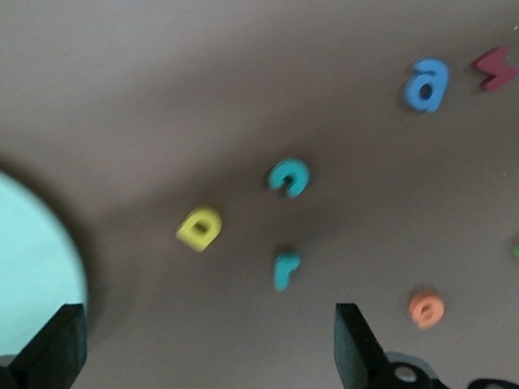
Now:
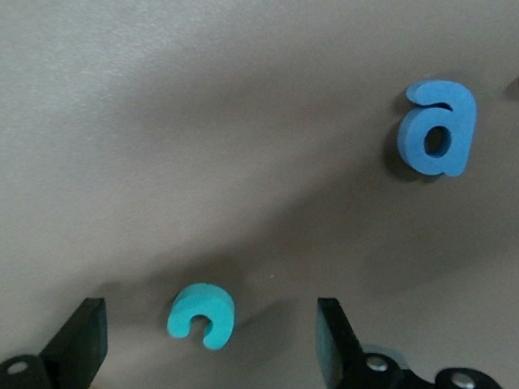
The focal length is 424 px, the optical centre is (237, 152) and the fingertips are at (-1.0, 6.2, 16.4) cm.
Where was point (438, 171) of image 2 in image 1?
[425, 108]
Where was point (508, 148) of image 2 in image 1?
[461, 99]
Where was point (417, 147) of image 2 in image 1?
[414, 94]
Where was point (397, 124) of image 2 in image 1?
[405, 81]
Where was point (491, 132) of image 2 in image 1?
[453, 90]
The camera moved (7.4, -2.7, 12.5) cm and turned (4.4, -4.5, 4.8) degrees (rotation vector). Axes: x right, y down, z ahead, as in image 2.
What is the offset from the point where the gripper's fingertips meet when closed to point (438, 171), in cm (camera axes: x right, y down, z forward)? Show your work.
In image 1: (425, 108)
Lens distortion: small
Corrected for the turn = (425, 108) rotated by (-4.4, 4.5, -4.8) degrees = (462, 122)
Parallax in y = 122 - 171 = -49 px
Pixels from centre = 122 - 152 = -30 px
Depth = (focal length * move down - pixels from centre * move ahead) / parallax = (424 * (-2.7) - (-30) * 12.5) / (-49) = (-1144.8 - (-375)) / (-49) = -769.8 / (-49) = 15.7 cm
Right of the camera = (x - centre x) * depth / focal length = (438 - 237) * 15.7 / 424 = 7.4 cm
Down from the camera = (y - centre y) * depth / focal length = (171 - 152) * 15.7 / 424 = 0.7 cm
From the fingertips = (right, down, depth) - fingertips = (7.4, 0.7, 15.7) - (-1.0, 6.2, 16.4) = (8.4, -5.5, -0.7) cm
Between the fingers? no
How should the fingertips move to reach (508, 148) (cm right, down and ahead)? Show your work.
In image 1: (461, 99)
Lens distortion: small, but the point shifts too little to triangulate reliably
Depth: about 15.4 cm
Right of the camera: about 10.0 cm
Down from the camera: about -0.2 cm
From the fingertips = (right, down, depth) - fingertips = (10.0, -0.2, 15.4) - (-1.0, 6.2, 16.4) = (11.0, -6.4, -1.0) cm
Between the fingers? no
